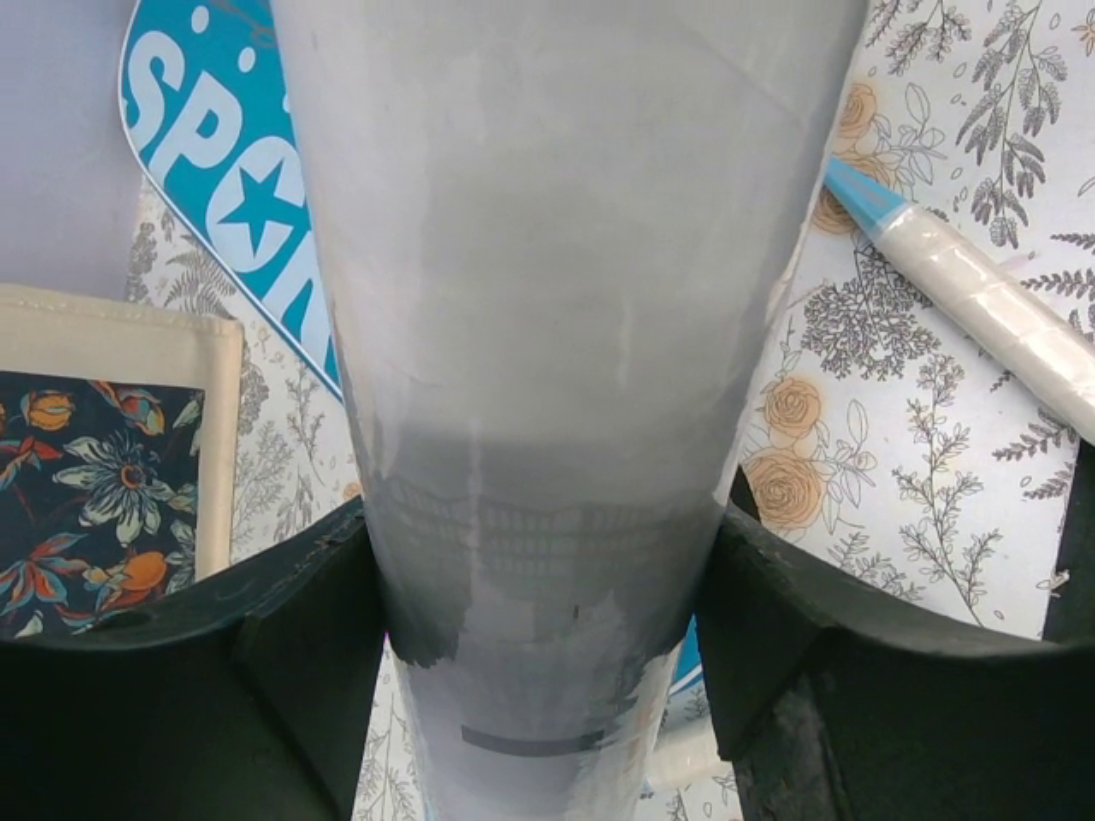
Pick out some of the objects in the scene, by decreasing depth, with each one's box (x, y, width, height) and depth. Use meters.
- floral fabric pouch: [0, 286, 243, 352], 0.437 m
- white tube with blue cap: [825, 157, 270, 284], 0.260 m
- white plastic container: [272, 0, 594, 821], 0.063 m

